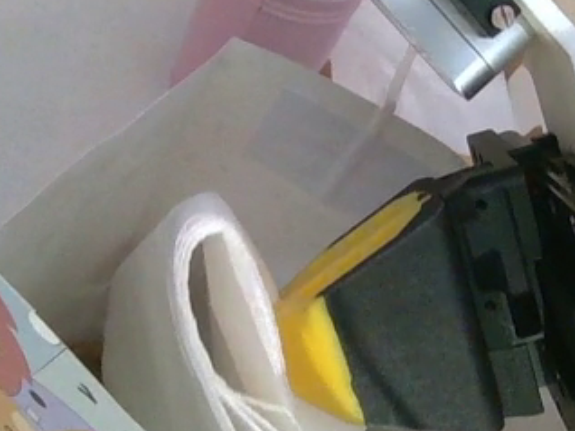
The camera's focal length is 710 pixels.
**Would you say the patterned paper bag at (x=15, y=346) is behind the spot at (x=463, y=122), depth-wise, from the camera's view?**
no

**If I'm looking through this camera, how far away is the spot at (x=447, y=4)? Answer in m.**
It's about 0.162m away.

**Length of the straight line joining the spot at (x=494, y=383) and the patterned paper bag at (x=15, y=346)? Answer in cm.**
Best guess: 11.7cm.

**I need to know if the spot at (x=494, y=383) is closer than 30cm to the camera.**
yes

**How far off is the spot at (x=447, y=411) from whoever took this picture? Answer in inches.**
Estimated at 6.9in.

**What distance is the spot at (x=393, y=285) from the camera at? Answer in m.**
Depth: 0.170m.

